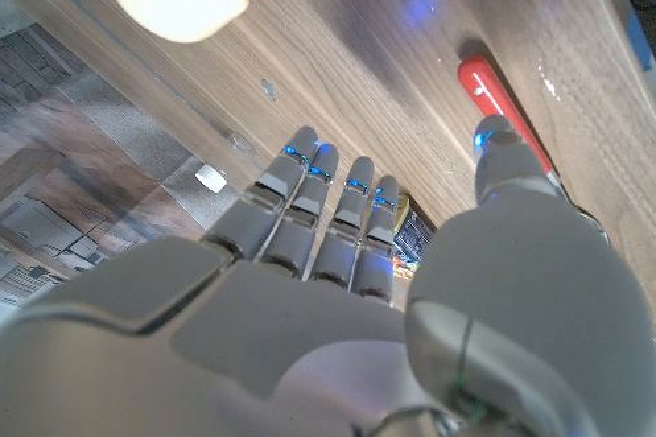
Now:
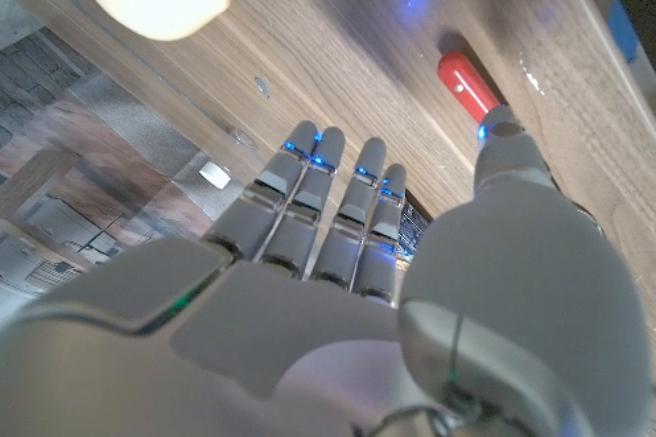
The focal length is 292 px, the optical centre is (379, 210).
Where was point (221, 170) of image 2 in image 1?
[217, 174]
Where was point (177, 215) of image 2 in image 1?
[165, 221]
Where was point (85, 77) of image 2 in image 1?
[75, 75]
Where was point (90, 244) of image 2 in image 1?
[69, 249]
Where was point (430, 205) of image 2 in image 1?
[434, 212]
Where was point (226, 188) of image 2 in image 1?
[219, 193]
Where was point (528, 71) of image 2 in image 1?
[546, 77]
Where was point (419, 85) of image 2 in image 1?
[433, 89]
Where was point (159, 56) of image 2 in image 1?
[159, 56]
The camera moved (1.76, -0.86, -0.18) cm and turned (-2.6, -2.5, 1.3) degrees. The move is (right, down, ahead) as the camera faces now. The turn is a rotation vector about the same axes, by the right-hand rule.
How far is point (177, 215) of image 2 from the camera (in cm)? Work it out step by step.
Match in image 1: (165, 221)
Lens distortion: small
With the camera's turn undone = (165, 221) rotated by (2.6, 2.5, -1.3) degrees = (184, 212)
Disparity in x = 184 - 177 = 7 px, too small to triangulate
Depth by eye: about 64.9 cm
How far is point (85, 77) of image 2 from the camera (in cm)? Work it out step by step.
Match in image 1: (75, 75)
Lens distortion: small, but non-square pixels can throw off triangulation
Depth by eye: about 58.7 cm
